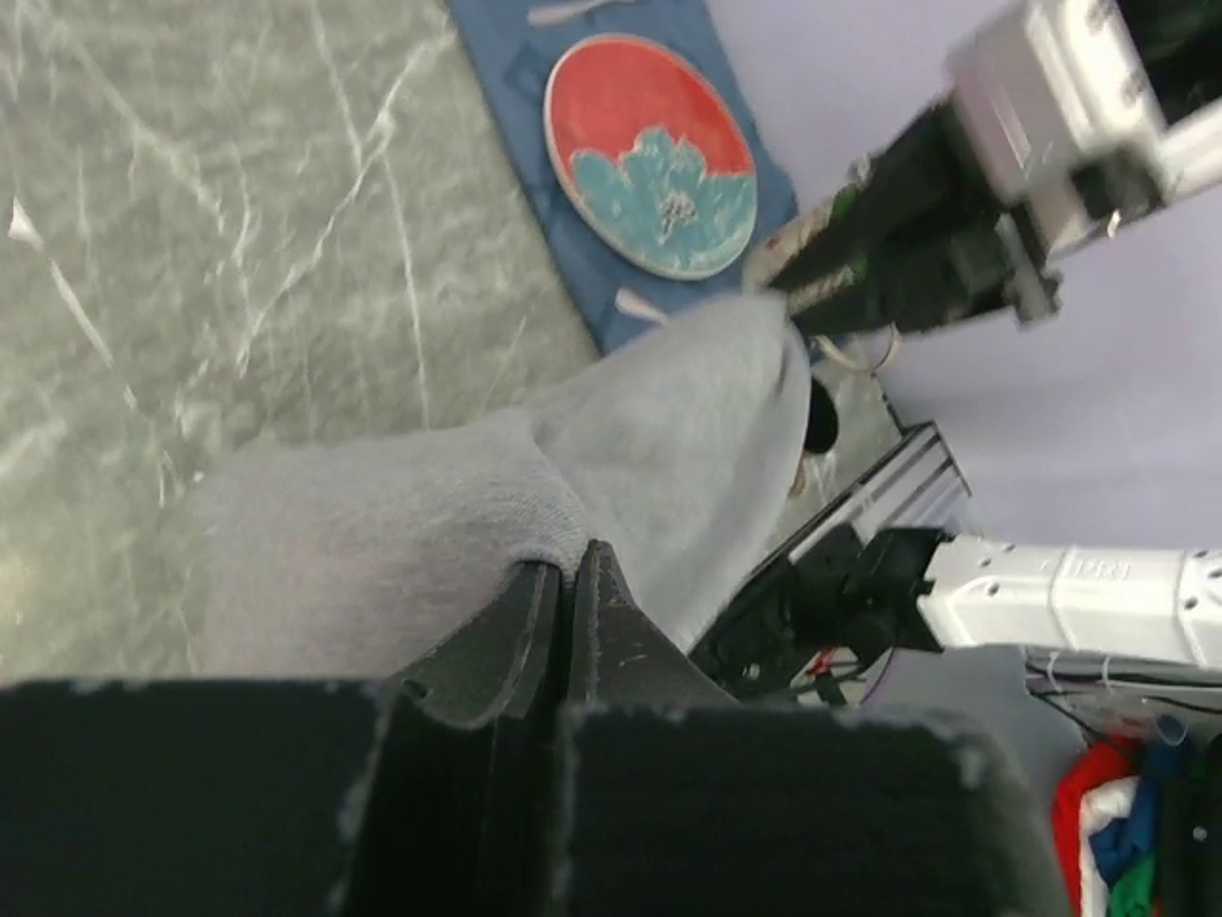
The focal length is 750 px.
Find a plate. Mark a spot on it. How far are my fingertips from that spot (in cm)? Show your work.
Where the fingertips would meet: pixel (578, 552), depth ≈ 14.9 cm
Plate: pixel (646, 148), depth ≈ 63.9 cm
Forward = object depth - fingertip depth = 63.9 - 14.9 = 49.0 cm
Right of the fingertips ≈ 3.8 cm
Down from the fingertips ≈ -28.8 cm
Total distance = √(forward² + right² + down²) = √(49.0² + 3.8² + (-28.8)²) = 57.0 cm
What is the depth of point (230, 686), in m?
0.033
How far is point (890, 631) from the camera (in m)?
0.522
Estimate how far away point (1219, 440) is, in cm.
61.9
